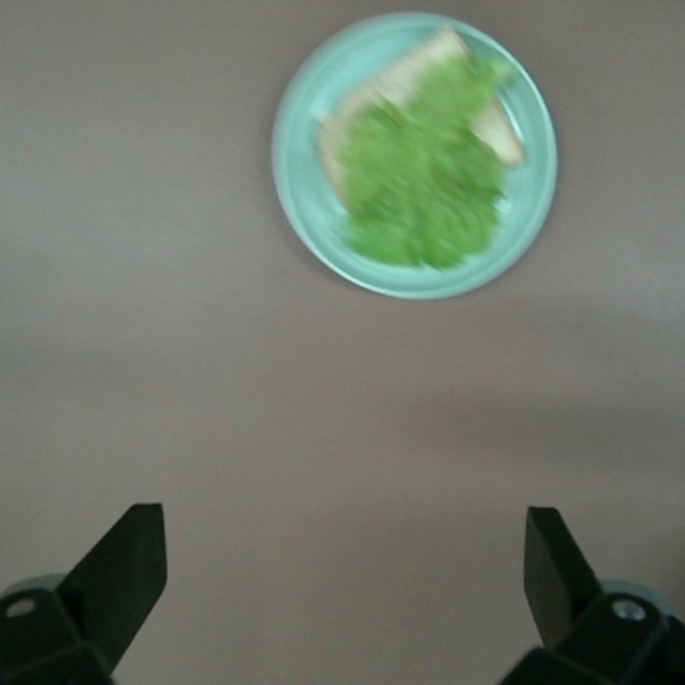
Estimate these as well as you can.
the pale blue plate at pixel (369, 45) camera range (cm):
44
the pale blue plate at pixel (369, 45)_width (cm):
20
